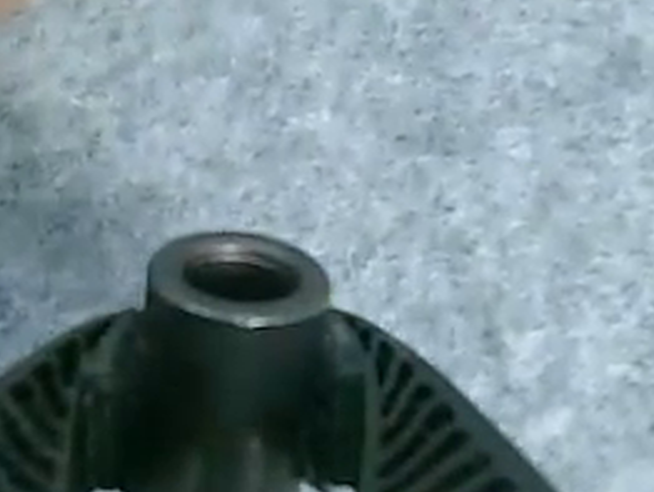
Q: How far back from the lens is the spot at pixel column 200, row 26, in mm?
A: Looking through the camera, the spot at pixel column 200, row 26 is about 179 mm away.
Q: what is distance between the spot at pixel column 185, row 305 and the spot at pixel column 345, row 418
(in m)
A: The straight-line distance between the spot at pixel column 185, row 305 and the spot at pixel column 345, row 418 is 0.020 m.
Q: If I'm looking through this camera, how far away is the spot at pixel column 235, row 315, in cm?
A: The estimated depth of the spot at pixel column 235, row 315 from the camera is 11.3 cm.
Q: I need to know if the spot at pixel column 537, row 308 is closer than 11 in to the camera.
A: Yep.
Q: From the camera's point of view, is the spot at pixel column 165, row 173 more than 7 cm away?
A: Yep.
